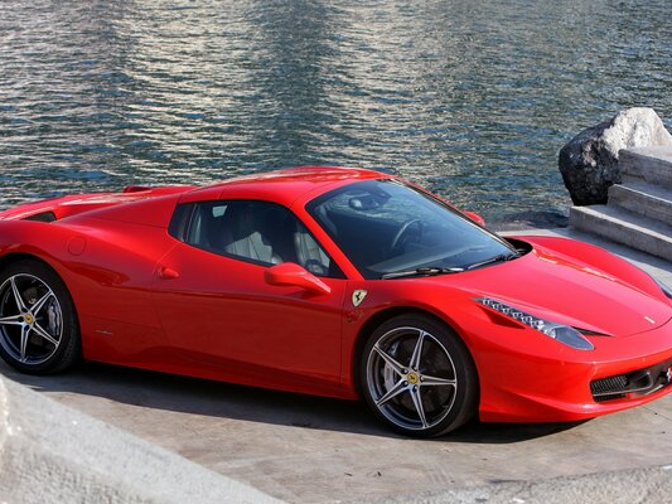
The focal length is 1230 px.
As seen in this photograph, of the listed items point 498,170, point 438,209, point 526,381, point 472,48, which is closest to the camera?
point 526,381

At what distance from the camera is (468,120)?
2616 centimetres

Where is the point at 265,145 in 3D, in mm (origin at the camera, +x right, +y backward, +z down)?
(-1343, -23462, -2027)

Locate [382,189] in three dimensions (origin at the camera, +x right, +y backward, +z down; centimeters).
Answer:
(27, -703, -36)

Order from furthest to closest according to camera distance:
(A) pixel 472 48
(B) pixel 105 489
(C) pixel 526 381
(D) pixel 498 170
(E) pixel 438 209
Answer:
(A) pixel 472 48, (D) pixel 498 170, (E) pixel 438 209, (C) pixel 526 381, (B) pixel 105 489

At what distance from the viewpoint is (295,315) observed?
636 cm

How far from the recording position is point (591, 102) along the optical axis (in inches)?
1123

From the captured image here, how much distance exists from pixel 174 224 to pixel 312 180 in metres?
0.82

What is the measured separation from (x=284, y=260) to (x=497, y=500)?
2079mm

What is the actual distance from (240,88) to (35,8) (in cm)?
2172

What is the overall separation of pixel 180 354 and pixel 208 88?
23.7 metres

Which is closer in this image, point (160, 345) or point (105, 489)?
point (105, 489)

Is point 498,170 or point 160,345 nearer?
point 160,345

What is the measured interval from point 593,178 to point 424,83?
1780 cm

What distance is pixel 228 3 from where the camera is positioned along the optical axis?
5232cm

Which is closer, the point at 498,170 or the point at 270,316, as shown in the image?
the point at 270,316

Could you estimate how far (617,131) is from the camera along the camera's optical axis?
1412cm

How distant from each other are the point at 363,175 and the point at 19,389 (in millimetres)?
4069

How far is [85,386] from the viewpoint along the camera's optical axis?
7.09 m

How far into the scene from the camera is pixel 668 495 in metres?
5.08

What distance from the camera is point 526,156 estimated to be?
72.8 feet

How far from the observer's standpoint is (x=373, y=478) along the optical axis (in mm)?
5446

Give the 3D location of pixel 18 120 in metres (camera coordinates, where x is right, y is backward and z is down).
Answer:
(-6.49, -25.15, -2.69)
